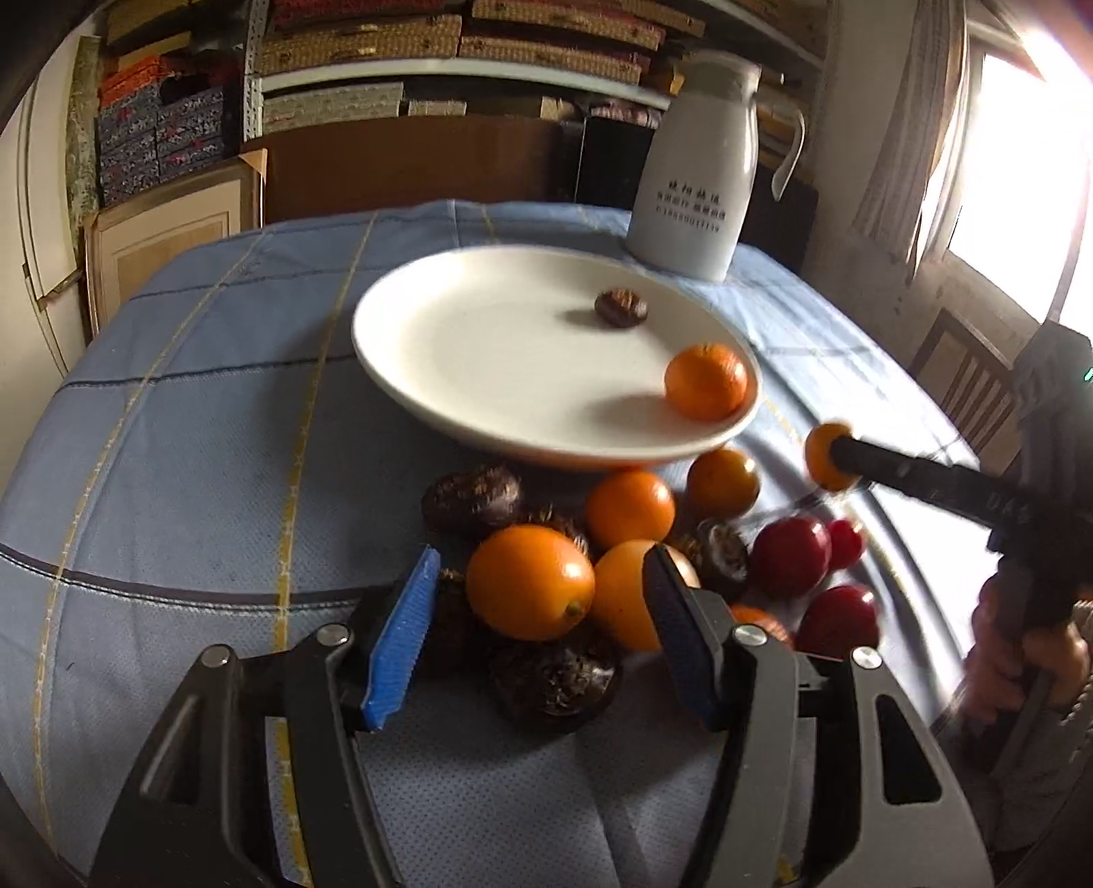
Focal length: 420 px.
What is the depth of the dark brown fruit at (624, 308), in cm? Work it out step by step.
True span ≈ 4.1 cm
Edges: (594, 305), (647, 311)
Span in pixels = √((647 - 594)² + (311 - 305)²) = 53 px
Depth = focal length × true span / span in pixels = 420 × 4.1 / 53 = 32.5 cm
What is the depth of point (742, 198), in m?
0.391
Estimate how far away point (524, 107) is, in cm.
92.3
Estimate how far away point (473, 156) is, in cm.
93.8
